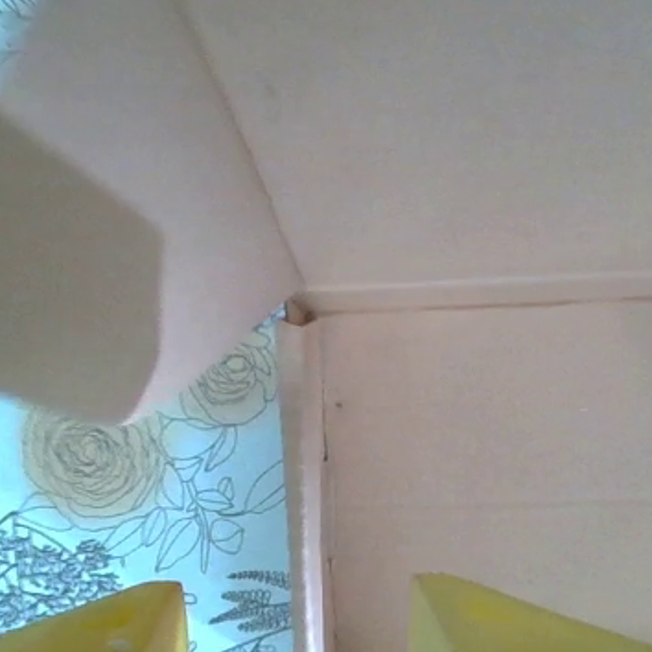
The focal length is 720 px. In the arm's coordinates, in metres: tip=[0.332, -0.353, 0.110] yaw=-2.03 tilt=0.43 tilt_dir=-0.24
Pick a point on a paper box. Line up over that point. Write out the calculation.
Paper box: at (573, 463)
Going straight down, the gripper lands at: (329, 477)
Error right in the image: about 0.059 m
Error up in the image: about 0.003 m
Image right, in the arm's axes = (cos(yaw), sin(yaw)) = (cos(-2.03), sin(-2.03)) = (-0.443, -0.896)
Image up, in the arm's axes = (-sin(yaw), cos(yaw)) = (0.896, -0.443)
Move = error right * image right + error up * image up = 0.059 * (-0.443, -0.896) + 0.003 * (0.896, -0.443) = (-0.023, -0.054) m
Target = tip + move = (0.332, -0.353) + (-0.023, -0.054) = (0.309, -0.407) m
Distance to move = sqrt((-0.023)^2 + (-0.054)^2) = 0.059 m
Already lined up (within 0.02 m)? 0.059 >= 0.02, so no
